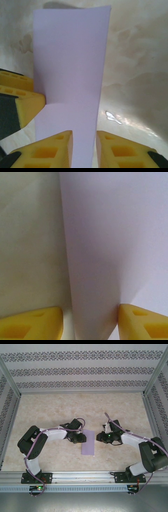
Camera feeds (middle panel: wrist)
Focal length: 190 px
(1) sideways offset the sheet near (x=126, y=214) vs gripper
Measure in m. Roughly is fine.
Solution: 0.02 to the right
